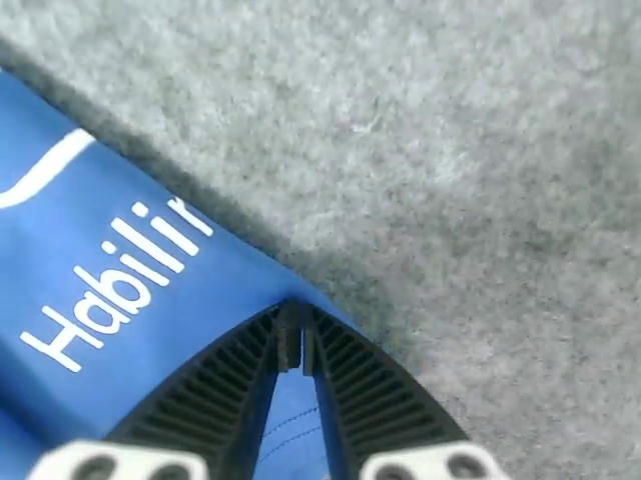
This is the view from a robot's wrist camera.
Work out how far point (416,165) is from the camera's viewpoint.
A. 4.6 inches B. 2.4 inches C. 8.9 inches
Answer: A. 4.6 inches
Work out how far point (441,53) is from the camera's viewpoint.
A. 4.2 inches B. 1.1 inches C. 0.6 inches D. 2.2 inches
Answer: A. 4.2 inches
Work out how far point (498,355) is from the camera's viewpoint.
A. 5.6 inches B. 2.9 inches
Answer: A. 5.6 inches
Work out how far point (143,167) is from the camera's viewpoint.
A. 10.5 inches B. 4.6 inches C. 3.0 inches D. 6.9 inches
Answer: B. 4.6 inches
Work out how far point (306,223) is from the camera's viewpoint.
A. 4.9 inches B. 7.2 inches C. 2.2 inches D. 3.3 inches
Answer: A. 4.9 inches
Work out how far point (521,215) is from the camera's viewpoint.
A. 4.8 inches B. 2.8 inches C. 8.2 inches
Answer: A. 4.8 inches
